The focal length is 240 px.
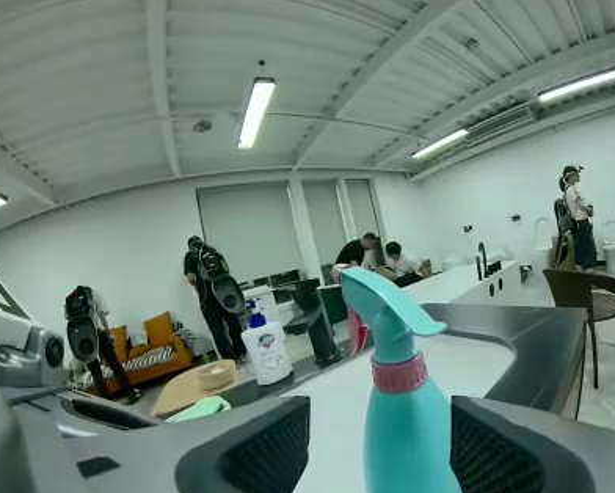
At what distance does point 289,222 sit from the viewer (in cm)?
435.7

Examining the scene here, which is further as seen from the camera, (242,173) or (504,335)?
(242,173)

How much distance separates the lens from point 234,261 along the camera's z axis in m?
3.935

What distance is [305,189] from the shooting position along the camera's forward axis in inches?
176.93

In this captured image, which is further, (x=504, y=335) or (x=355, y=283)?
(x=504, y=335)

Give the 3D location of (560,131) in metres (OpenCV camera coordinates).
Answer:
(3.738, -2.072, 2.232)

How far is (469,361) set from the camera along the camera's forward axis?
0.299 m

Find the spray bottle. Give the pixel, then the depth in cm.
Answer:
(408, 432), 9.2 cm

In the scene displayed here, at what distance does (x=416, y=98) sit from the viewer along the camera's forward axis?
2764 mm

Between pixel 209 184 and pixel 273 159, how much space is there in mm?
1096

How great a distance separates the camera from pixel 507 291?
4.978 feet

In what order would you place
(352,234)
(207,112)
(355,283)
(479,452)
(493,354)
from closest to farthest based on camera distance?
(479,452) < (355,283) < (493,354) < (207,112) < (352,234)

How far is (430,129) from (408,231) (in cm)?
219.9

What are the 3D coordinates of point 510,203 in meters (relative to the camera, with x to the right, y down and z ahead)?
(3.504, -0.917, 3.208)

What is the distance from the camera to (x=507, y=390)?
7.41 inches

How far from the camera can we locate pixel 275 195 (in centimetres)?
432.6

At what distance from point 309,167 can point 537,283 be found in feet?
13.802

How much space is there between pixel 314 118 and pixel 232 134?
1089 millimetres
